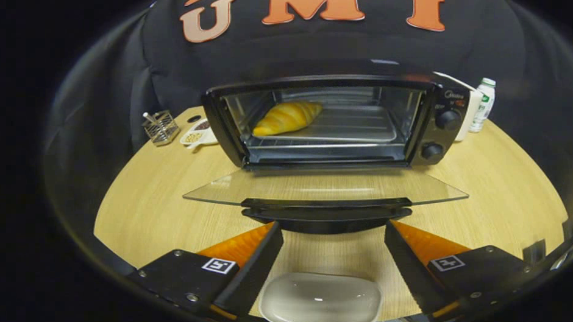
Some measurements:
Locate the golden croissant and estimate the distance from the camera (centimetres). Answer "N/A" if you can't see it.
(288, 117), 33.8 cm
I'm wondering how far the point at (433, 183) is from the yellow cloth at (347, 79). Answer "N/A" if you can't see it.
N/A
